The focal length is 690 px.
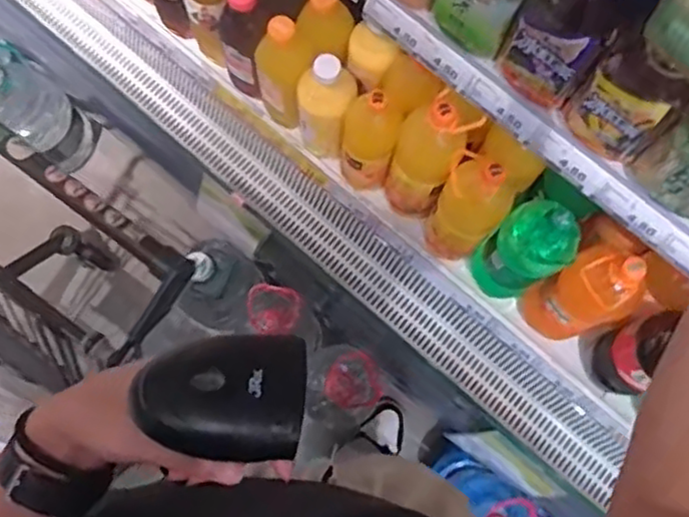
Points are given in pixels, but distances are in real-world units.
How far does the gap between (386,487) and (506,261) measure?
1.443 feet

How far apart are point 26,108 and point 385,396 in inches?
38.71

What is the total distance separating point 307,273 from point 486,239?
0.468 meters

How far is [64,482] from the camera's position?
416mm

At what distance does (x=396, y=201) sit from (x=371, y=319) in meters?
0.357

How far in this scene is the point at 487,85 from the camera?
2.683ft

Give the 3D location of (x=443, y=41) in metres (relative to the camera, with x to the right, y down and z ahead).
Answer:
(0.118, -0.258, 0.824)

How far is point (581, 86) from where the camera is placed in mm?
728

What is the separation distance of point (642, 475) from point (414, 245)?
30.32 inches

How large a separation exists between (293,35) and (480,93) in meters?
0.320

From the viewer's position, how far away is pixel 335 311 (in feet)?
4.610

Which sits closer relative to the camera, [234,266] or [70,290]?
[234,266]

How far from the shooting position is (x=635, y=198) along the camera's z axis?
777mm

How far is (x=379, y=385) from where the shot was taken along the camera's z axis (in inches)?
55.49

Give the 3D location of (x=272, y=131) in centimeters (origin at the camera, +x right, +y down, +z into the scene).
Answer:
(-12.6, -22.4, 122.1)

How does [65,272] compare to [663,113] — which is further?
[65,272]

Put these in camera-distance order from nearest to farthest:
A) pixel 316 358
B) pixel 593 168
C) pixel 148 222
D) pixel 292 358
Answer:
pixel 292 358 → pixel 593 168 → pixel 316 358 → pixel 148 222

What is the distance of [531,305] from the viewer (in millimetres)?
1081

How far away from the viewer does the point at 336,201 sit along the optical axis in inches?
48.02

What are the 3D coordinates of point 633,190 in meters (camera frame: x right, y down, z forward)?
(0.322, -0.075, 0.771)

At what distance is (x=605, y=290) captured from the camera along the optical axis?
888 mm

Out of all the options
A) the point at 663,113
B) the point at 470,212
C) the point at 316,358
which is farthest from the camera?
the point at 316,358

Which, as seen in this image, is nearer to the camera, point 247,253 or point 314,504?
point 314,504
